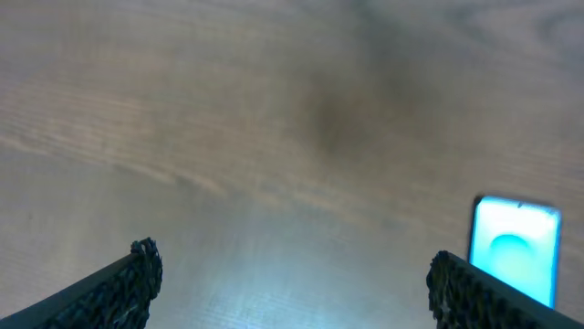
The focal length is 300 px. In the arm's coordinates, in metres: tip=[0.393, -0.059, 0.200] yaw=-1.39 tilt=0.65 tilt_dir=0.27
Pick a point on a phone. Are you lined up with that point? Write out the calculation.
Phone: at (514, 246)
Spot straight below the gripper: (305, 237)
Gap right in the picture ≈ 0.196 m
Gap up in the picture ≈ -0.005 m
Picture right, in the arm's axes = (cos(yaw), sin(yaw)) = (cos(-1.39), sin(-1.39)) = (0.180, -0.984)
Picture up, in the arm's axes = (-sin(yaw), cos(yaw)) = (0.984, 0.180)
Move = gap right * picture right + gap up * picture up = 0.196 * (0.180, -0.984) + (-0.005) * (0.984, 0.180) = (0.030, -0.194) m
Goal = tip + move = (0.393, -0.059) + (0.030, -0.194) = (0.423, -0.253) m
Distance to move = sqrt(0.030^2 + (-0.194)^2) = 0.196 m
Lined up (within 0.02 m)? 0.196 >= 0.02, so no
